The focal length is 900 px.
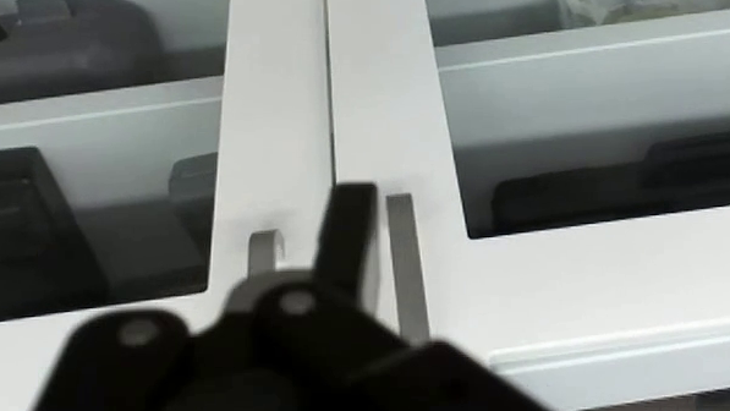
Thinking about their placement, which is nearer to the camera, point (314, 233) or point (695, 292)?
point (695, 292)

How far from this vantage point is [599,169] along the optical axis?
0.702m

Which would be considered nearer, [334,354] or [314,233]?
[334,354]

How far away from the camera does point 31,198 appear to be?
658 millimetres

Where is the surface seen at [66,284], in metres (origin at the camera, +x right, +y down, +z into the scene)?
(-0.227, 0.059, 0.725)

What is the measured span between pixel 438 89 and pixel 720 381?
221 mm

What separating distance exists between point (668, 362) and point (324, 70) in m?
0.264

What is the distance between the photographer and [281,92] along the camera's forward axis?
54.6cm

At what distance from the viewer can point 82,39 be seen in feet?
2.506

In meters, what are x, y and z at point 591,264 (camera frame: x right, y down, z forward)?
(0.110, 0.029, 0.432)

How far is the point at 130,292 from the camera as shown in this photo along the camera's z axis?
79.1 centimetres

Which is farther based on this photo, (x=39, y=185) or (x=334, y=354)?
(x=39, y=185)

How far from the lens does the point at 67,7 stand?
0.782m

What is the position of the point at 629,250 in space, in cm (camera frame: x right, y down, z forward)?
(13.0, 2.2, 43.5)

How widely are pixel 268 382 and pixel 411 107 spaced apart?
0.410 meters

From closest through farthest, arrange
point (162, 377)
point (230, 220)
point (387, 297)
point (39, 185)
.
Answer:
point (162, 377) → point (387, 297) → point (230, 220) → point (39, 185)

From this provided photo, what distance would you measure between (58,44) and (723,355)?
0.581 meters

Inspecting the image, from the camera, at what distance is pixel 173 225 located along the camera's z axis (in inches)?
28.66

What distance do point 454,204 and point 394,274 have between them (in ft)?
0.240

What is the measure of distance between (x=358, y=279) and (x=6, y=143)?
0.588 m

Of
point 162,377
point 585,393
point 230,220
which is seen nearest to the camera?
point 162,377

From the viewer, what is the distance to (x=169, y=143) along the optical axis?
2.184 ft

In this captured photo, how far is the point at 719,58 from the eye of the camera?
0.634 metres
